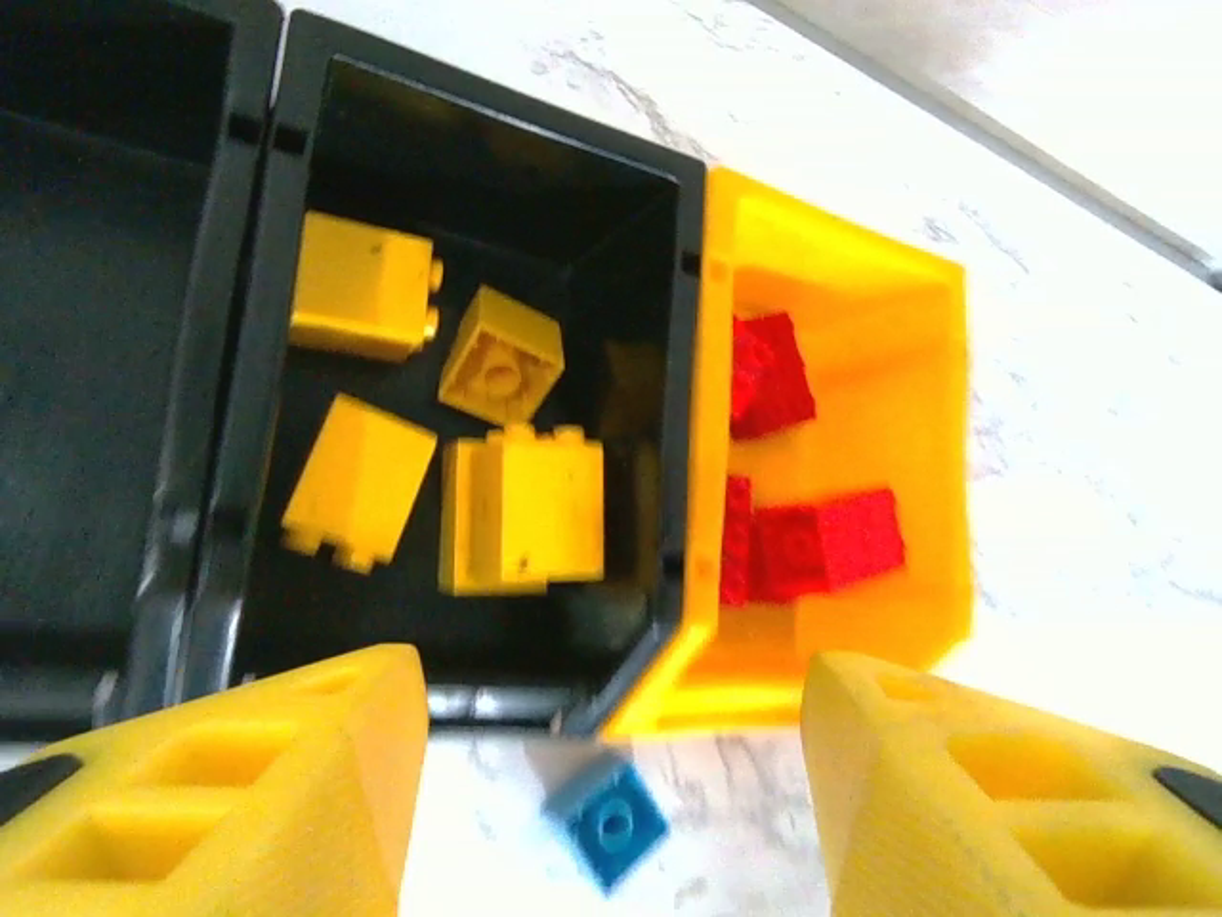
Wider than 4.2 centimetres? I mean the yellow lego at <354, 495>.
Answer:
No
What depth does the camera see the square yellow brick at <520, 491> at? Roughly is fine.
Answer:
21 centimetres
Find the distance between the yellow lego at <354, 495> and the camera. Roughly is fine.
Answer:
21 centimetres
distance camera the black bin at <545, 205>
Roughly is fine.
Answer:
25 centimetres
